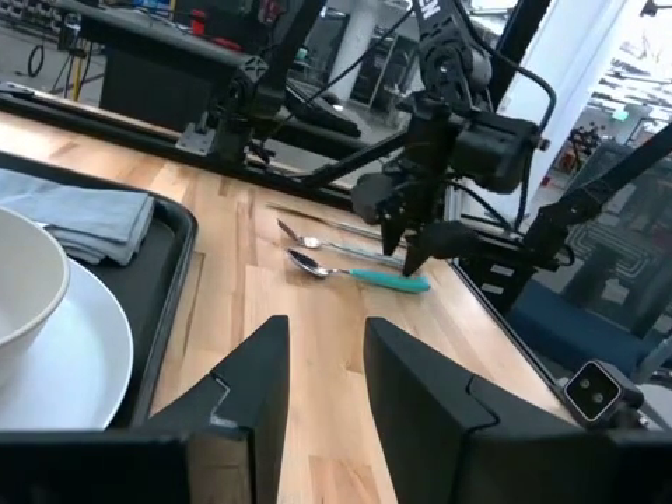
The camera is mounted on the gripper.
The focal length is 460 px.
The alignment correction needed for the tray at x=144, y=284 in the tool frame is 13.1 cm to the left and 9.7 cm down.
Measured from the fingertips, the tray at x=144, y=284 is 30.3 cm away.
